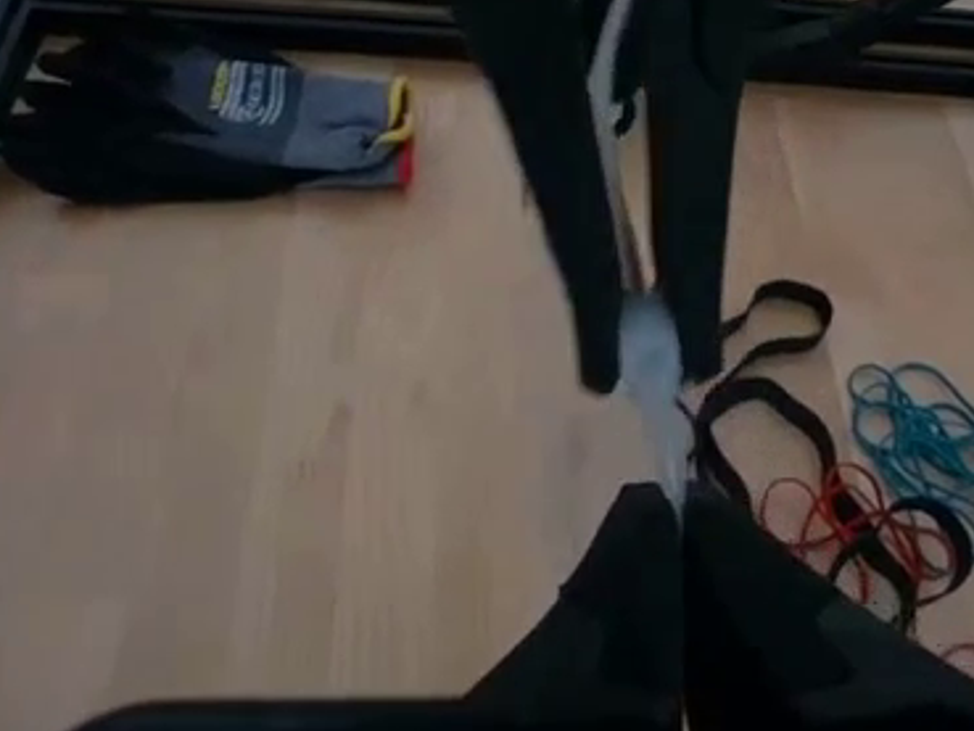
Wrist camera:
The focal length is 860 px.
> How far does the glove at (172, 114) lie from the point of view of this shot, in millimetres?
483 mm
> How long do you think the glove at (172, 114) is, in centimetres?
22.1 cm
